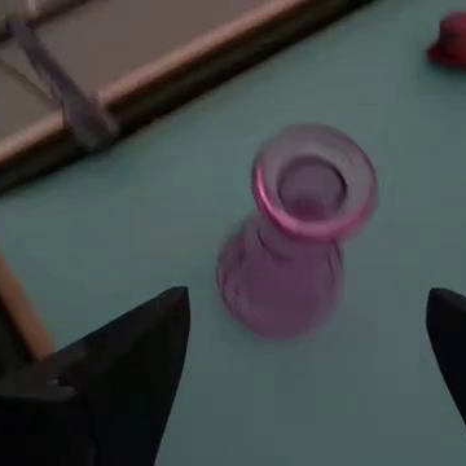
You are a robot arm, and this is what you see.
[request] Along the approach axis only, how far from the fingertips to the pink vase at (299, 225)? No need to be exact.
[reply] 0.03 m
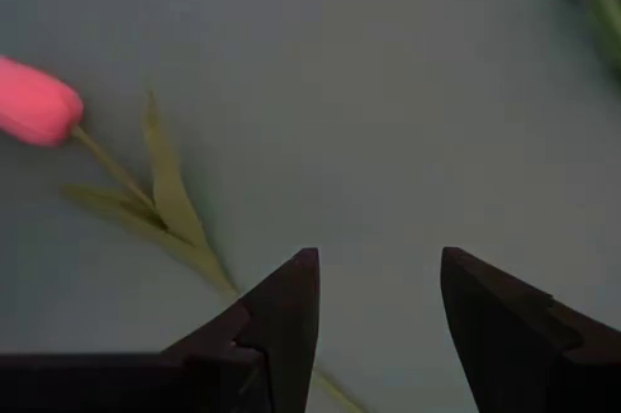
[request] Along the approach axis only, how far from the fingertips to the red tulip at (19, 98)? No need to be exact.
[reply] 0.09 m
